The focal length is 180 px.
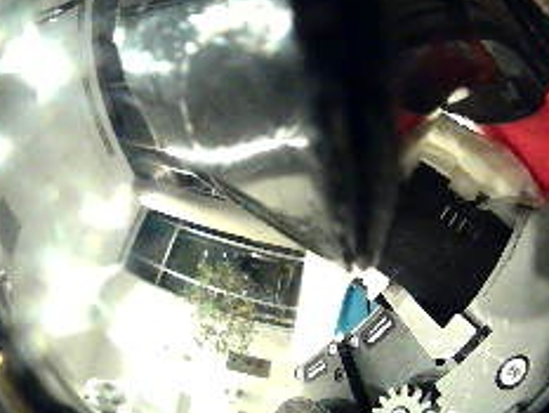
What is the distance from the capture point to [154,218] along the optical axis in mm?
4285

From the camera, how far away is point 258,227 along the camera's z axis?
3.246 m

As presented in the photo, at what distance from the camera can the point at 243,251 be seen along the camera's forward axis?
4045mm

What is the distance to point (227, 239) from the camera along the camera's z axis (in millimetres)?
4101

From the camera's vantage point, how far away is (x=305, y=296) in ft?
4.053

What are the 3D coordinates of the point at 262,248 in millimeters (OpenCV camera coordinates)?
(-272, 947, 3988)

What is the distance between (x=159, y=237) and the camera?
399.8 centimetres

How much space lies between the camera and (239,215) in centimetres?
328.6

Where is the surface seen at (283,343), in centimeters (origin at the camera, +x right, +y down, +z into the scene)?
(8.9, 251.0, 284.0)

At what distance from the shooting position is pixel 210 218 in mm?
3338

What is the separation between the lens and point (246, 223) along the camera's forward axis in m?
3.269
